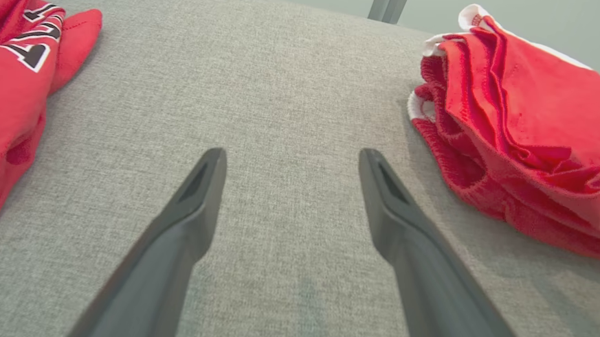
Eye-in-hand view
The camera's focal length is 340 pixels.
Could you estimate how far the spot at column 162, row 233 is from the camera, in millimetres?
about 75 mm

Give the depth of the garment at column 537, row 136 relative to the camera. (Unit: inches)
about 7.0 in

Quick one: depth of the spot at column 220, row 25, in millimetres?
about 286 mm

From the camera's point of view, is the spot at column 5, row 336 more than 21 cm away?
nope

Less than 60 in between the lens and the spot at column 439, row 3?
yep

